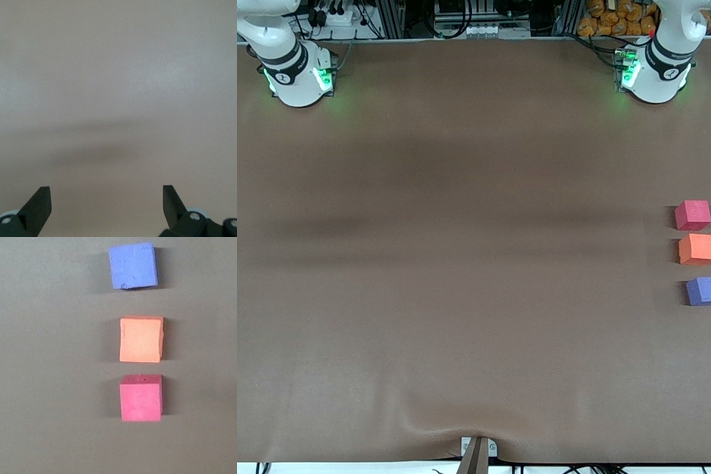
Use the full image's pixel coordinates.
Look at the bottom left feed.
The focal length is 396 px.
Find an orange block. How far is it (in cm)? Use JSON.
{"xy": [141, 340], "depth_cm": 57.9}
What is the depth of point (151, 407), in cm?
60.0
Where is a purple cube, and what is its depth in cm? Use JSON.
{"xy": [134, 267], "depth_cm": 55.6}
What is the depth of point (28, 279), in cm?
62.5
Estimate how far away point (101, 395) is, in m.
0.661
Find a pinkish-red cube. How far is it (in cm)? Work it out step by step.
Pixel: (141, 398)
Edge pixels: (120, 398), (162, 398)
Apparent span = 162 - 120 = 42 px
Physical span ≈ 6.3 cm
Distance = focal length × physical span / apparent span = 396 × 6.3 / 42 = 59.4 cm
